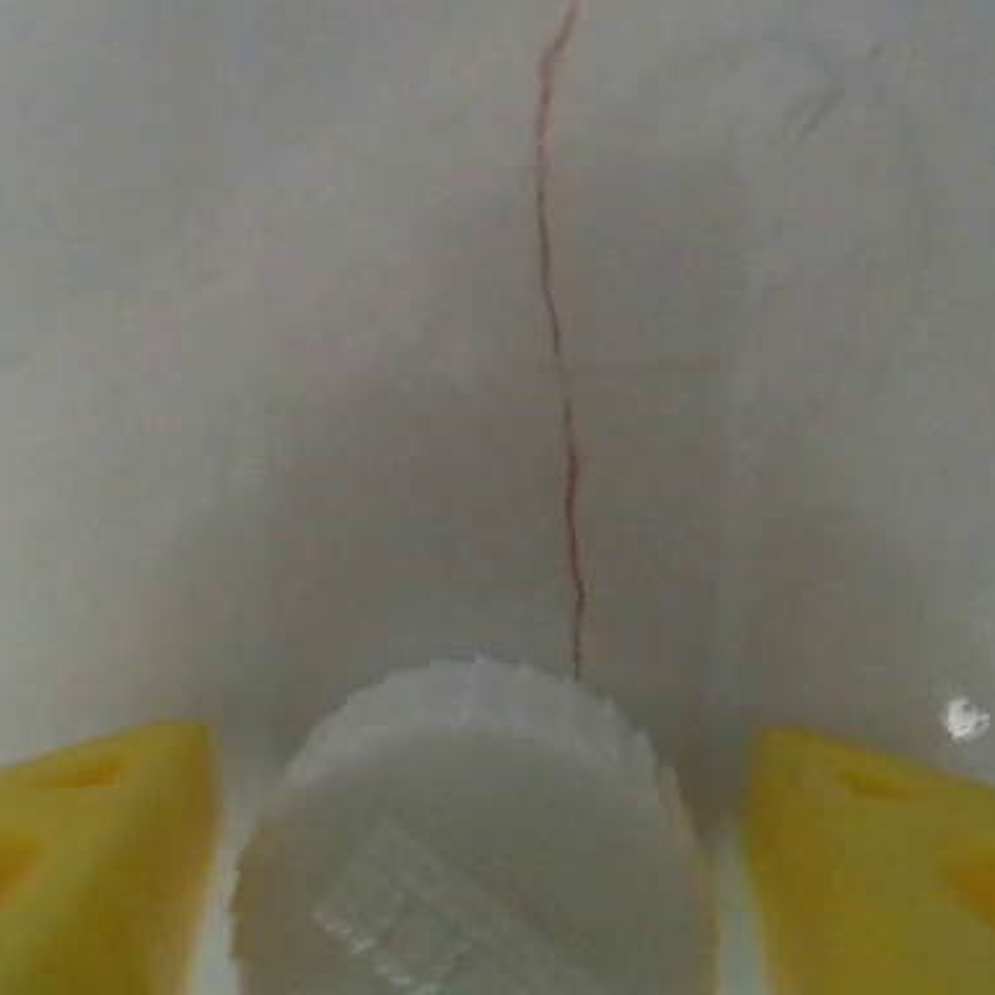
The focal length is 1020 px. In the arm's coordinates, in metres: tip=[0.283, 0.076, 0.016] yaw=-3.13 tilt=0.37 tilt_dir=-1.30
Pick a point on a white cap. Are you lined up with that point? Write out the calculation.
White cap: at (475, 856)
Spot straight below the gripper: (480, 778)
Gap right in the picture ≈ 0.000 m
Gap up in the picture ≈ -0.002 m
Picture right, in the arm's axes = (cos(yaw), sin(yaw)) = (cos(-3.13), sin(-3.13)) = (-1.000, -0.012)
Picture up, in the arm's axes = (-sin(yaw), cos(yaw)) = (0.012, -1.000)
Move = gap right * picture right + gap up * picture up = 0.000 * (-1.000, -0.012) + (-0.002) * (0.012, -1.000) = (0.000, 0.002) m
New position = tip + move = (0.283, 0.076) + (0.000, 0.002) = (0.283, 0.078) m
Length of the move = sqrt(0.000^2 + 0.002^2) = 0.002 m
Lined up (within 0.02 m)? 0.002 < 0.02, so yes
